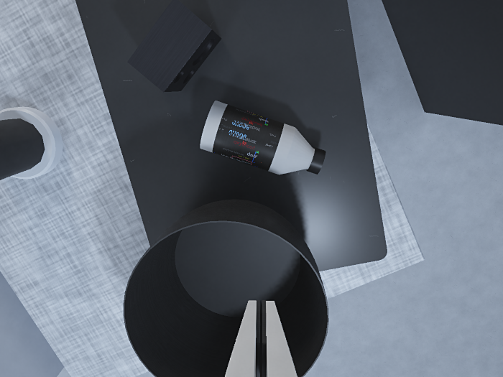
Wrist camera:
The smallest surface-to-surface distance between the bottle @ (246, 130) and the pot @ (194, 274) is 4 cm.
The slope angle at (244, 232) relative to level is 0°.
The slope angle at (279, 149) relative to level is 7°.
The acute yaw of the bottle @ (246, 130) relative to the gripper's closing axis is 18°.
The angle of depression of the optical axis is 75°.
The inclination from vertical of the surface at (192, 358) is 4°.
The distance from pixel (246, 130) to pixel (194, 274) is 22 cm.
